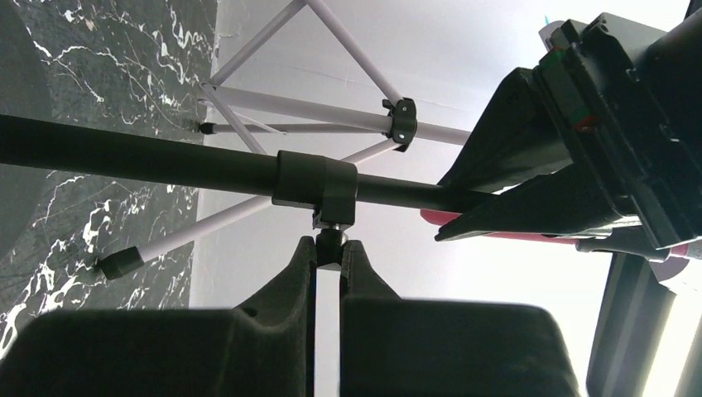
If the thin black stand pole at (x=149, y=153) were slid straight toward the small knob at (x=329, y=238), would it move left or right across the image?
right

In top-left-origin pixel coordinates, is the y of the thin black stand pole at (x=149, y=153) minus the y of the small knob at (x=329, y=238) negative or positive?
negative

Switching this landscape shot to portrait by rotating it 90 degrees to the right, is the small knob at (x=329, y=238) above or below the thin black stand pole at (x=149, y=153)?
below

